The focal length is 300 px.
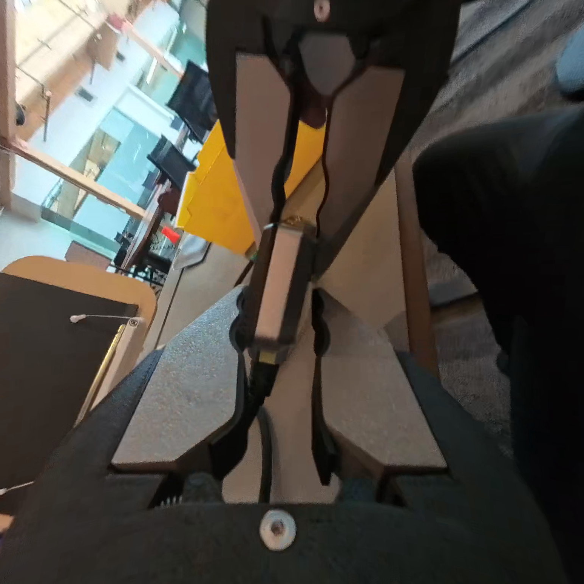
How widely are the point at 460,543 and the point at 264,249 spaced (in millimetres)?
87

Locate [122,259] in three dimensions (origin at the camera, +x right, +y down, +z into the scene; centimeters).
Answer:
(-239.2, -43.0, 424.0)

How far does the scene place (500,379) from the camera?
799 millimetres

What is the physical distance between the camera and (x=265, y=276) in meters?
0.10

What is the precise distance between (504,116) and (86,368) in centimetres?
151.4

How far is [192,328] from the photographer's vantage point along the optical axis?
10.1 centimetres

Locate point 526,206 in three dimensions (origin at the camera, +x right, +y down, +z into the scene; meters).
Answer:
(0.203, -0.073, 0.282)

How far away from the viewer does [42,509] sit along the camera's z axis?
51mm

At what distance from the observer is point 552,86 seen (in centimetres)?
110.6

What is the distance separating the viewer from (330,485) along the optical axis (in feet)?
0.56

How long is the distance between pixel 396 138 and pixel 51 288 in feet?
1.70

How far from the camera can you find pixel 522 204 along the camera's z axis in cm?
28.4

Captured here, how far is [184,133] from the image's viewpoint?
3808mm

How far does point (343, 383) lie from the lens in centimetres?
8.2

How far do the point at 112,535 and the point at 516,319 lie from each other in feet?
1.17

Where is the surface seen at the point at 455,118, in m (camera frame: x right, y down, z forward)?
(0.693, -0.732, 1.405)

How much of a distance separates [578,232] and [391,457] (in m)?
0.27

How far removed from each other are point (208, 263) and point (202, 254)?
0.06 meters
